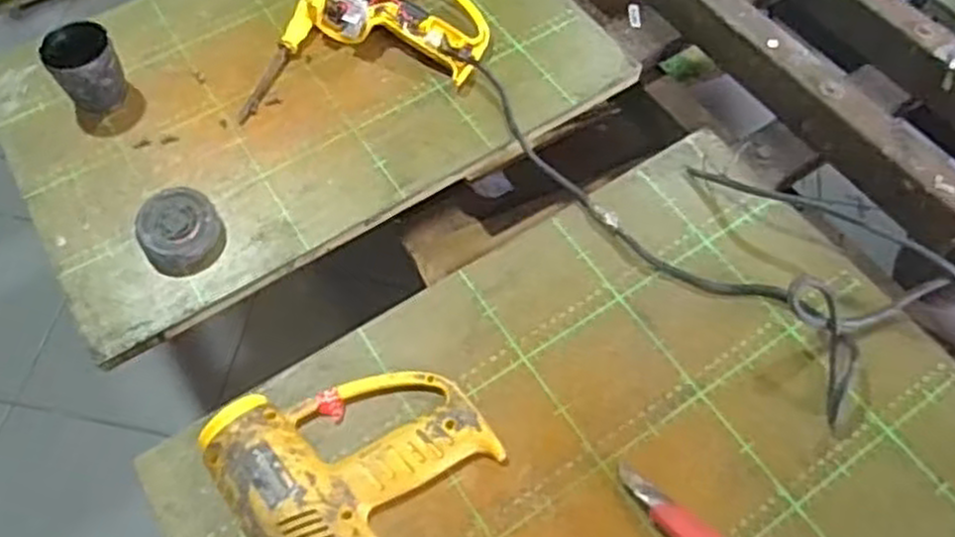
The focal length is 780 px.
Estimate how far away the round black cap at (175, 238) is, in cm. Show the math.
Edge pixels: (134, 232), (226, 232)
Actual size: about 8.3 cm
Size in the image = 226 - 134 = 92 px
Distance from the camera = focal length * actual size / size in the image = 780 * 8.3 / 92 = 70.4 cm
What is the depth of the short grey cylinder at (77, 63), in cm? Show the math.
Edge pixels: (65, 24), (106, 115)
Actual size: about 9.9 cm
Size in the image = sqrt((106 - 65)^2 + (115 - 24)^2) = 100 px
Distance from the camera = focal length * actual size / size in the image = 780 * 9.9 / 100 = 77.2 cm
